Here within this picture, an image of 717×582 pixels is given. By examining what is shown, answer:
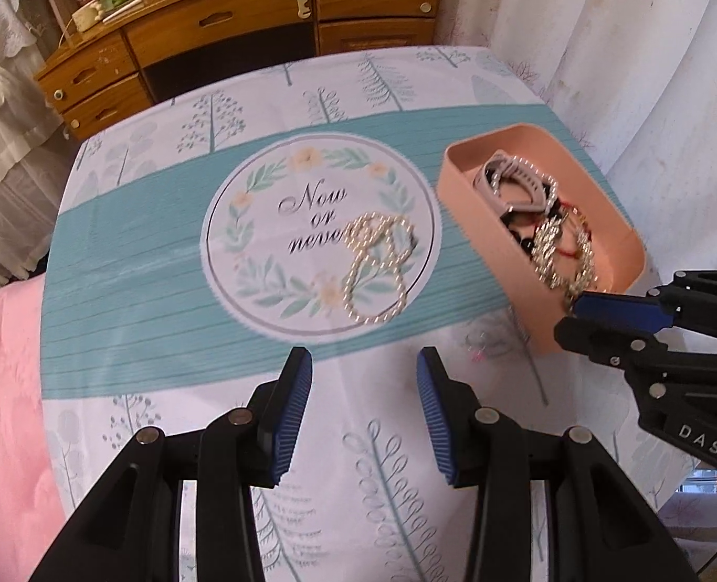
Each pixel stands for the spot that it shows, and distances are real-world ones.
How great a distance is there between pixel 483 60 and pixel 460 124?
0.186m

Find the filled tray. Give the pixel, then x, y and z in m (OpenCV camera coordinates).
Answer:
[484,247], at (0.098, -0.033, 0.235)

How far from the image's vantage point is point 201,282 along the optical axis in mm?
241

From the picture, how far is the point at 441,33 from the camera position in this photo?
0.676 metres

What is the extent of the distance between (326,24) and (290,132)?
24.03 inches

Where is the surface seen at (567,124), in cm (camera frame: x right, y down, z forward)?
(37.3, -29.2, 42.9)

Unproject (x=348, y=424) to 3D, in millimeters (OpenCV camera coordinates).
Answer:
(-7, 90, 204)

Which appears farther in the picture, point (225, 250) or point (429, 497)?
point (225, 250)

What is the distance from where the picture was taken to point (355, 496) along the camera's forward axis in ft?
0.612

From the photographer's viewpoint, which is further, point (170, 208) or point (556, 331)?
point (170, 208)

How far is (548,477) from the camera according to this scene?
65 mm

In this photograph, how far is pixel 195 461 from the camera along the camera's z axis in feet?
0.225

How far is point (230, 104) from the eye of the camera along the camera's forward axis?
322mm

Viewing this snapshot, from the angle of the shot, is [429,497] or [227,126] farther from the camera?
[227,126]

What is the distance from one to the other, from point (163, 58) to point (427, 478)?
0.998 metres

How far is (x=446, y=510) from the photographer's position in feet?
0.592

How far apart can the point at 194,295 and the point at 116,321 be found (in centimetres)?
8.8

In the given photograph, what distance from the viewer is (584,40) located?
0.937ft
